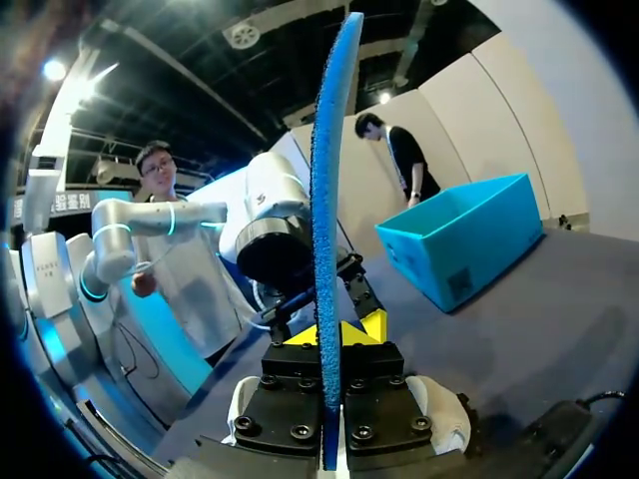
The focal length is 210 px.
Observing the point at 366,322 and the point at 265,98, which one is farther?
the point at 265,98

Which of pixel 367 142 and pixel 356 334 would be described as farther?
pixel 367 142

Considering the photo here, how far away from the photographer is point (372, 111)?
1801 mm

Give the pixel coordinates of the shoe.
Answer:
(444, 413)

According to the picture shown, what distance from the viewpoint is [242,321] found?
2.596ft

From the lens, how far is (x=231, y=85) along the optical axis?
2.771 m

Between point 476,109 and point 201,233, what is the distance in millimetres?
2319

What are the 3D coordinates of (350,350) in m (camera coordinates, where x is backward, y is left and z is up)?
(-0.082, -0.007, -0.045)

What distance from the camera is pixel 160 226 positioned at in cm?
48.0

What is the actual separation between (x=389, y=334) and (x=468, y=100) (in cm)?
218.5

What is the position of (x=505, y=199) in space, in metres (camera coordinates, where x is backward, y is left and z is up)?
(-0.273, -0.303, 0.082)

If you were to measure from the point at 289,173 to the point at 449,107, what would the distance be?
7.103 ft

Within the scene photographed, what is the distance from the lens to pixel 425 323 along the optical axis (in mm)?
312

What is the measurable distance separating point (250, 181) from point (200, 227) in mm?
497

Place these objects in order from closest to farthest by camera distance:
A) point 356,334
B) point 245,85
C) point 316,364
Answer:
point 316,364
point 356,334
point 245,85

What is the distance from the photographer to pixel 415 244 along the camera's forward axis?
12.60 inches

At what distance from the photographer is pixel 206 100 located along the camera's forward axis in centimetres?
276.1

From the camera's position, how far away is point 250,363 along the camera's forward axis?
17.97 inches
